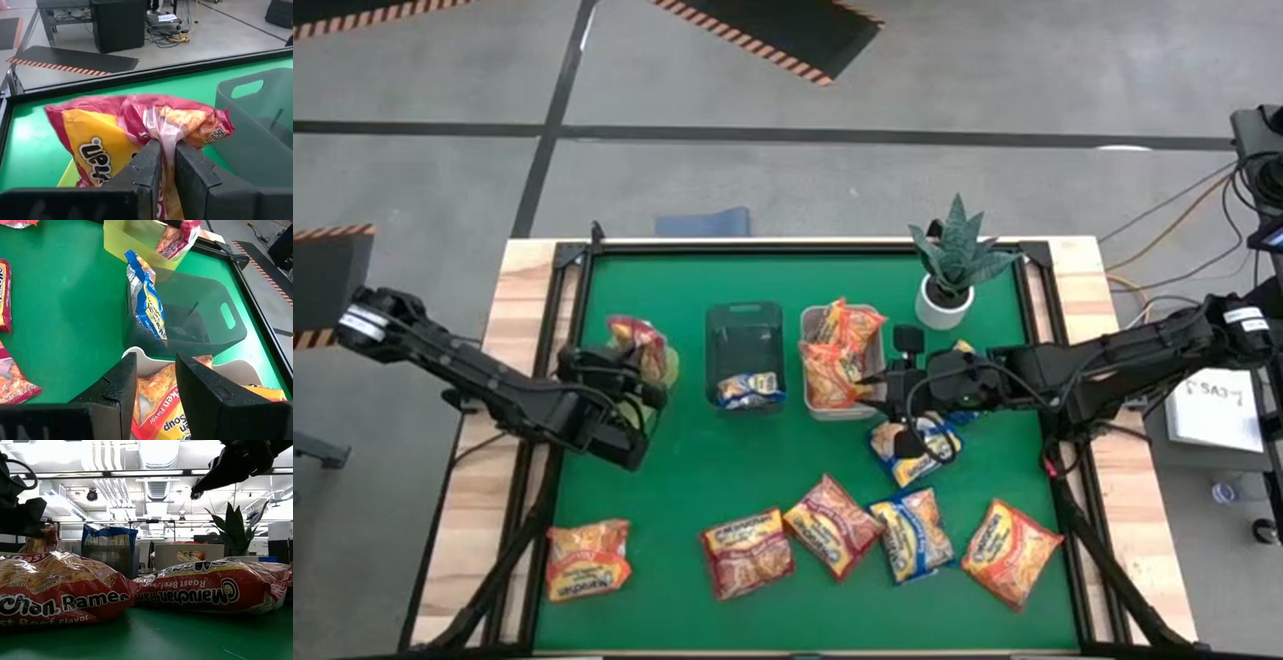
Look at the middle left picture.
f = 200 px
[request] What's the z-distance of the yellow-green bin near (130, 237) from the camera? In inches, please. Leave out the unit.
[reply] 16.0
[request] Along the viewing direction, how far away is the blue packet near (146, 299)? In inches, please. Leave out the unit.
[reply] 9.9
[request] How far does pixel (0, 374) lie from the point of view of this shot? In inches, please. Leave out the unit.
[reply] 8.6
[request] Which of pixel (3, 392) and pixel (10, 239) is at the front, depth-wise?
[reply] pixel (3, 392)
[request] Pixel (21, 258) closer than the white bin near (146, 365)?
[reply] no
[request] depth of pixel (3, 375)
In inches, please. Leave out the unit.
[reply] 8.7
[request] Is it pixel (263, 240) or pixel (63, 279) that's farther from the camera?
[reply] pixel (263, 240)
